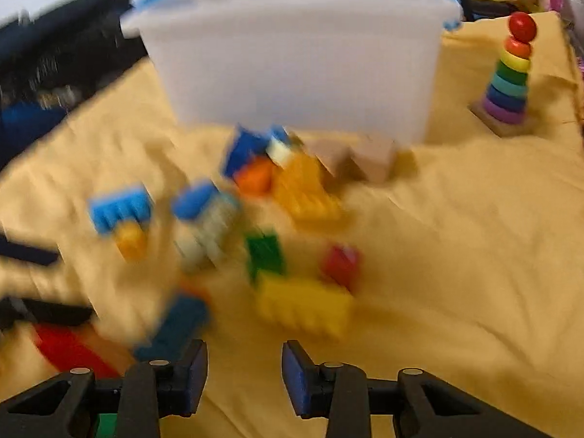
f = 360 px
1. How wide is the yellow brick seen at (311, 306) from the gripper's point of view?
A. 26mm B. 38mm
A. 26mm
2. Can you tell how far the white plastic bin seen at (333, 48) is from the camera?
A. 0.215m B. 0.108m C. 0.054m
A. 0.215m
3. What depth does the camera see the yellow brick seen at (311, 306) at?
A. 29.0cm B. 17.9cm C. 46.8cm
B. 17.9cm
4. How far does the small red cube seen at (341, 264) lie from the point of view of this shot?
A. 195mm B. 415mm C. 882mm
A. 195mm
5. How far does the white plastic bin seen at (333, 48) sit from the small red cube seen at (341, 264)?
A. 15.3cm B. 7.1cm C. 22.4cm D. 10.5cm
A. 15.3cm
